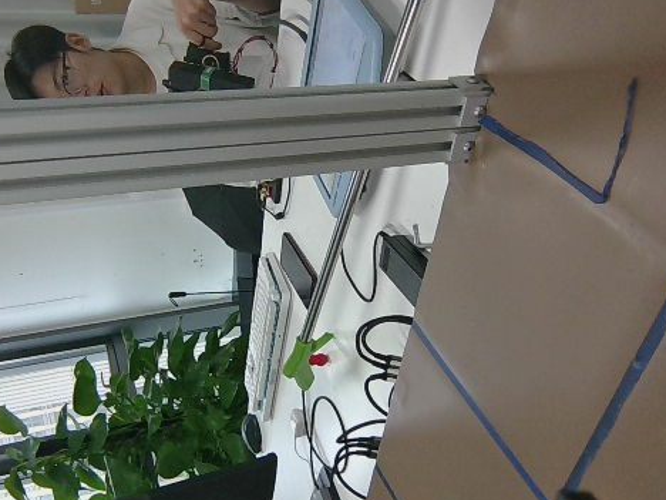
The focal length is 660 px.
Query: Out of the person located at (197, 29) and the spot at (384, 3), which is closer in? Answer in a sentence. (Use "skip" if it's out of view.)
Result: The closer one is the spot at (384, 3).
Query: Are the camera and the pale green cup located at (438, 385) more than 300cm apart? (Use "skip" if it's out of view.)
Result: skip
